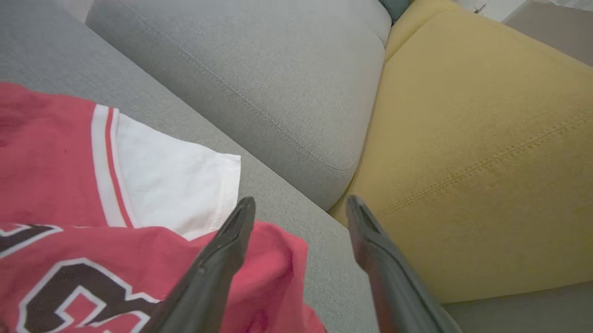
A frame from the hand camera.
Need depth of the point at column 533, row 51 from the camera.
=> ~34.1 centimetres
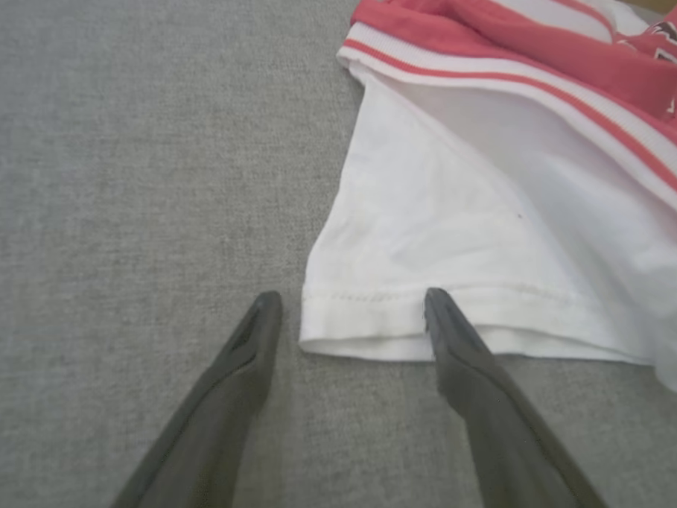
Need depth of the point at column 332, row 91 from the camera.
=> ~14.3 centimetres
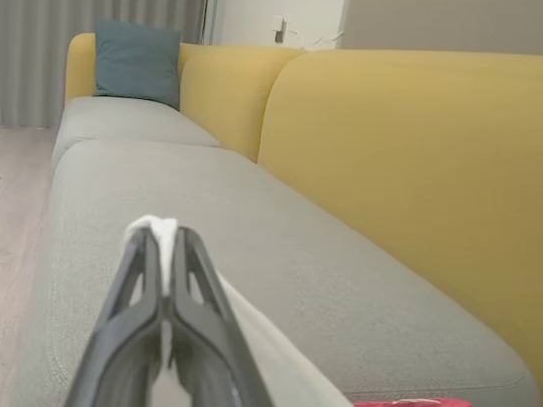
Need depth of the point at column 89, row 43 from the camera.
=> ~240.6 centimetres
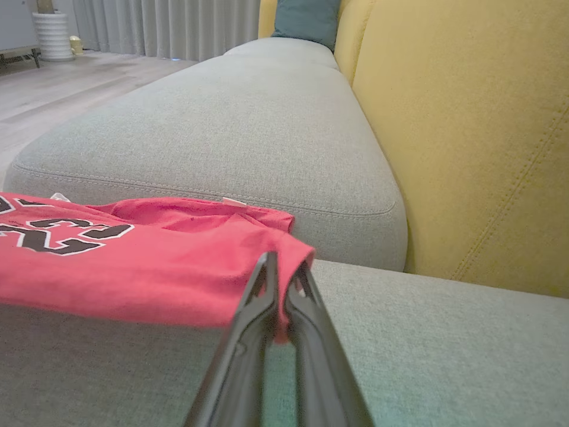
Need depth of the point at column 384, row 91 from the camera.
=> ~69.1 centimetres
